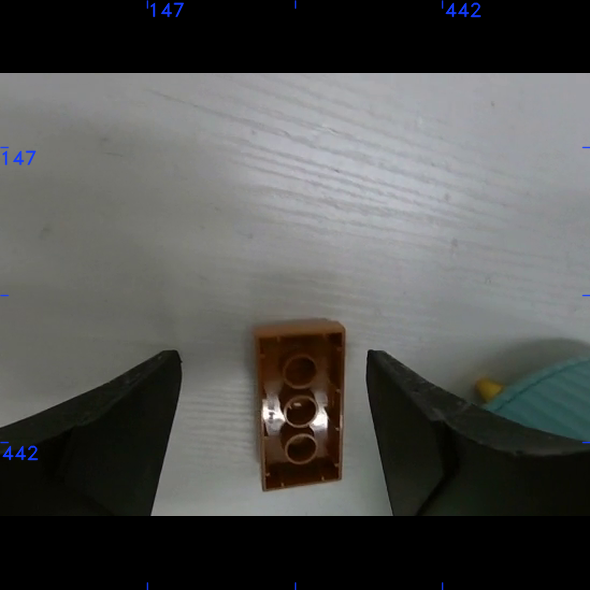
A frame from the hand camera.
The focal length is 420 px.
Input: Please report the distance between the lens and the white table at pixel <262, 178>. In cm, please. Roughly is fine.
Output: 14 cm
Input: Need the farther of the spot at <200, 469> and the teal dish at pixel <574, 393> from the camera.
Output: the spot at <200, 469>
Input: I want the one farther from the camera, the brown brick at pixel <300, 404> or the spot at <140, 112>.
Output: the brown brick at pixel <300, 404>
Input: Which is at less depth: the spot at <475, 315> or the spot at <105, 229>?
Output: the spot at <105, 229>
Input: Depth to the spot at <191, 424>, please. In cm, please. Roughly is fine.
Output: 16 cm
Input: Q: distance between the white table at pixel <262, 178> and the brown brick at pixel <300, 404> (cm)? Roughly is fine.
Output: 8 cm
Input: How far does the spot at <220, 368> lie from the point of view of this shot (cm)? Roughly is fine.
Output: 15 cm
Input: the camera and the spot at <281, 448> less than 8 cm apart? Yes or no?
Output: no
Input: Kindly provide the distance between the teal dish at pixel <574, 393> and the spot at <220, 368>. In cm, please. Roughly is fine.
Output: 12 cm
